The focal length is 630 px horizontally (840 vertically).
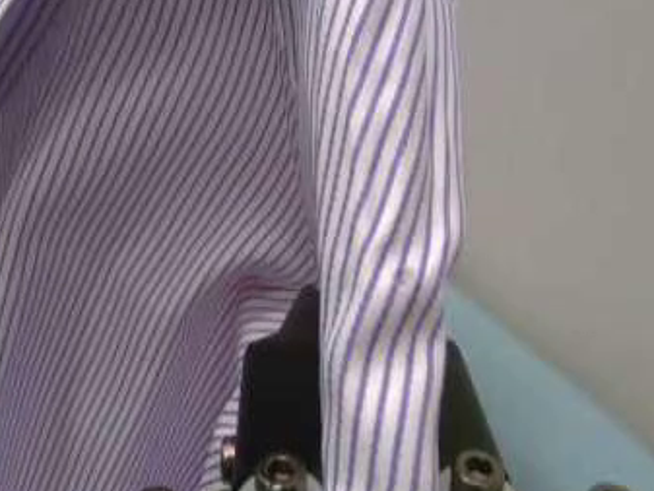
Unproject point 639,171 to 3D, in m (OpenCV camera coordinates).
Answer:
(0.246, -0.042, 0.522)

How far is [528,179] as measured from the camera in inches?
22.43

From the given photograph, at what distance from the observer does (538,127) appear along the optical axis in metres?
0.560

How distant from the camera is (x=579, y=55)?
53.3 centimetres

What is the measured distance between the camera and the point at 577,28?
0.531 meters

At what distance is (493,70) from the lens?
571mm

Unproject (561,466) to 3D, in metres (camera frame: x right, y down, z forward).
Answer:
(0.193, 0.137, 0.522)

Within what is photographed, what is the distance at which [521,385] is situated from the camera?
1.870 ft

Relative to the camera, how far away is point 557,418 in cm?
55.3

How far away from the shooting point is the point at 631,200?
529 millimetres

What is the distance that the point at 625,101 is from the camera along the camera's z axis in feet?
1.705

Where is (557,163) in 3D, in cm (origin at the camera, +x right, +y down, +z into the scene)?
(19.4, -5.0, 55.5)
